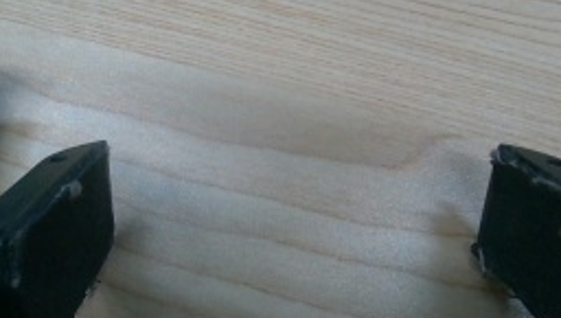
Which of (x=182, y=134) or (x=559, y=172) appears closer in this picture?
(x=559, y=172)

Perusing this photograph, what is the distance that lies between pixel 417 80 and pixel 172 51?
64 millimetres

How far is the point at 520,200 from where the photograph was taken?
8.1 cm

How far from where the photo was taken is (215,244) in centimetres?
10.2

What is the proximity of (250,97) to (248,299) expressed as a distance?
0.161 ft

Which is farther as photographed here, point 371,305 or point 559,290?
point 371,305

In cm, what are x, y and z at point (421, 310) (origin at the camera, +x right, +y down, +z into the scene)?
(2.8, 3.0, 9.8)

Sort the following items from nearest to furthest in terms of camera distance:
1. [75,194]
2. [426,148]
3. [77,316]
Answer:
1. [75,194]
2. [77,316]
3. [426,148]

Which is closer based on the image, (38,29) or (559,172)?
(559,172)

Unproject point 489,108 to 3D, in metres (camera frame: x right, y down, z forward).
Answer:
(0.052, -0.013, 0.121)

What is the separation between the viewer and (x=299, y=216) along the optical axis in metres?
0.106

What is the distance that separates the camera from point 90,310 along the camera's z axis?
0.094 m

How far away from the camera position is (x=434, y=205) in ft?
0.357

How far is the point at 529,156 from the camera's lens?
0.084 meters

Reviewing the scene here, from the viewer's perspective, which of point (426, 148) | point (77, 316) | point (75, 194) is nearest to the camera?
point (75, 194)

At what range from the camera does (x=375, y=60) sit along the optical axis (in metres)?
0.127

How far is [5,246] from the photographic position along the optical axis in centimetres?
5.7

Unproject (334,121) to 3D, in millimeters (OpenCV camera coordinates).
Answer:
(13, -9, 117)

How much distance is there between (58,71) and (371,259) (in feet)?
0.296

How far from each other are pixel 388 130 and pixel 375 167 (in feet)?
0.036

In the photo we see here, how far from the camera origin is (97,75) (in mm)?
120

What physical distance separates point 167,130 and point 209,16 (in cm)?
3.7
